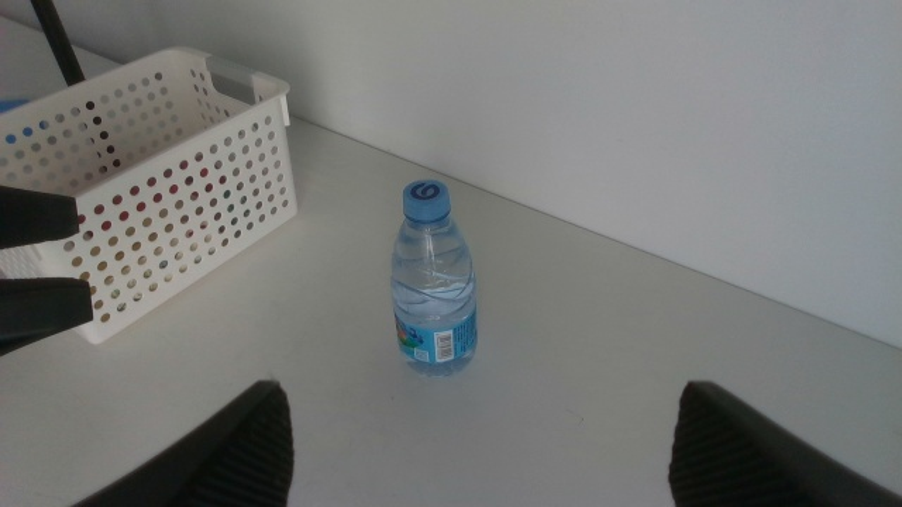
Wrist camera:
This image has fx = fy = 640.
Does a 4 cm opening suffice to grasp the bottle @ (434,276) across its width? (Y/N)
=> N
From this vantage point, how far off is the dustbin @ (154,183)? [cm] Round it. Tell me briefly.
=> 52 cm, roughly.
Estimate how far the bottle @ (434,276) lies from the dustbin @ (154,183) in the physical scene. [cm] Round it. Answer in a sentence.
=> My estimate is 25 cm.
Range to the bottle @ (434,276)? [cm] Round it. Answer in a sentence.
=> It's about 44 cm away.
